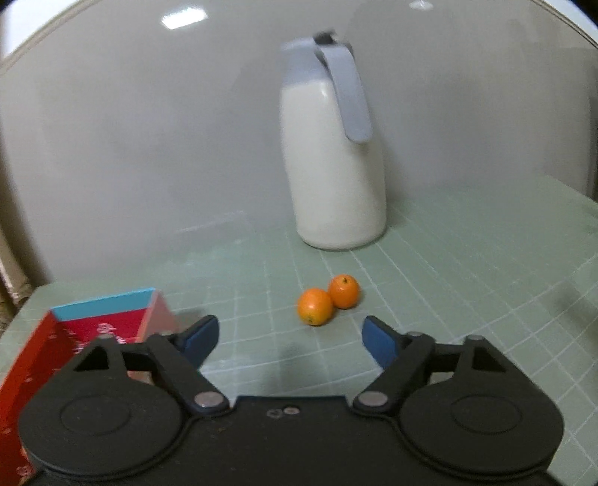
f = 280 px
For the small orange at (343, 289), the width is 0.03 m.
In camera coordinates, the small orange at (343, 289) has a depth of 0.24 m.
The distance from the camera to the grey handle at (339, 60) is 0.22 m.
